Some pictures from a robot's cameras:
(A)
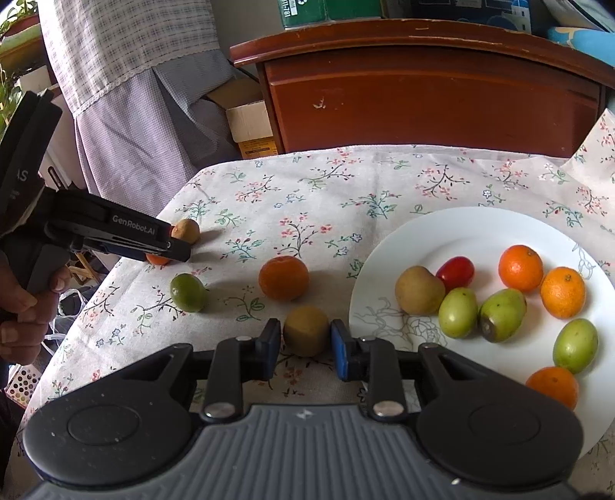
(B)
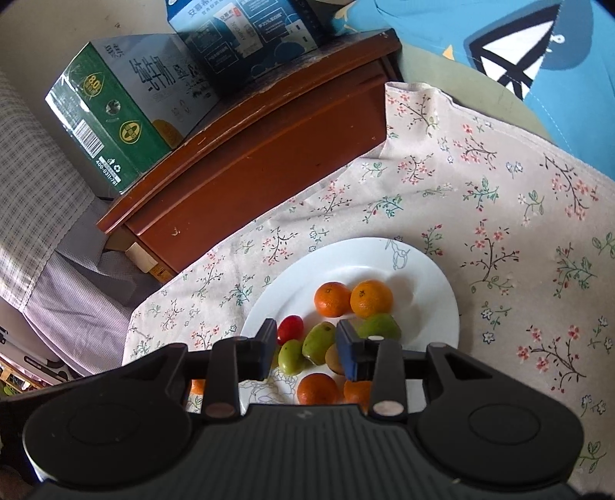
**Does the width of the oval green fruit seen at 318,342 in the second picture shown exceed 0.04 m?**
no

